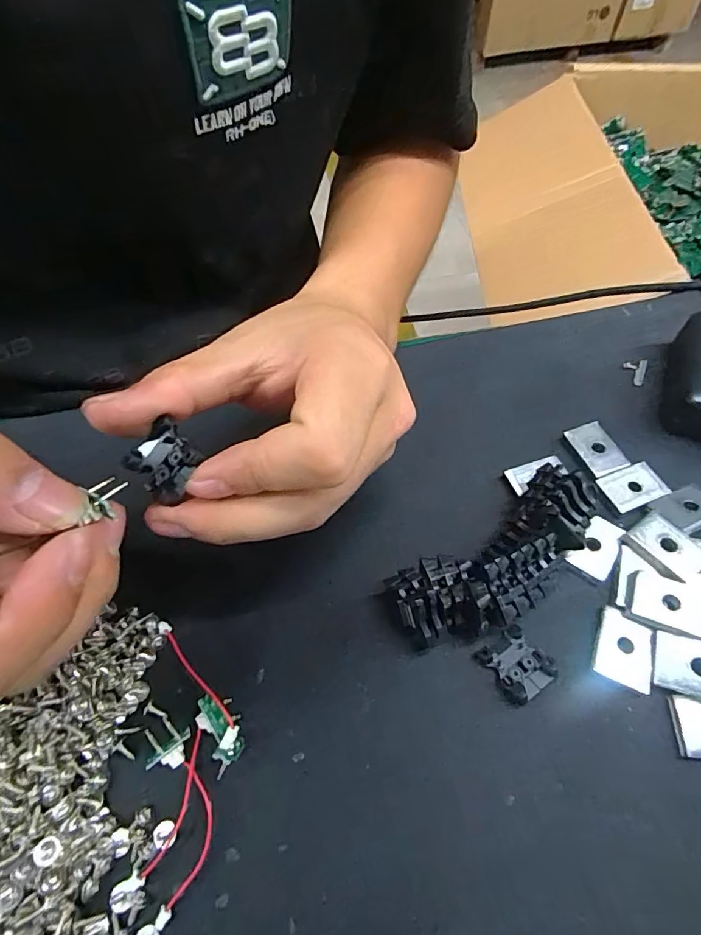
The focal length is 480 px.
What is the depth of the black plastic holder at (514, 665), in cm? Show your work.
Edge pixels: (494, 637), (539, 694)
True size: about 2.8 cm
Size in the image = sqrt((539 - 494)^2 + (694 - 637)^2) = 73 px
Distance = focal length * true size / size in the image = 480 * 2.8 / 73 = 18.4 cm
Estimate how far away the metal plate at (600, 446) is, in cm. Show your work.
Edge pixels: (578, 426), (614, 472)
True size: about 2.8 cm
Size in the image = sqrt((614 - 578)^2 + (472 - 426)^2) = 58 px
Distance = focal length * true size / size in the image = 480 * 2.8 / 58 = 23.2 cm
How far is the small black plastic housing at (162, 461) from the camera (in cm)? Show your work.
Edge pixels: (135, 447), (182, 502)
True size: about 2.3 cm
Size in the image = sqrt((182 - 135)^2 + (502 - 447)^2) = 72 px
Distance = focal length * true size / size in the image = 480 * 2.3 / 72 = 15.3 cm
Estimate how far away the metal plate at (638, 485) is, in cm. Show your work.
Edge pixels: (607, 500), (657, 475)
True size: about 2.6 cm
Size in the image = sqrt((657 - 607)^2 + (500 - 475)^2) = 56 px
Distance = focal length * true size / size in the image = 480 * 2.6 / 56 = 22.3 cm
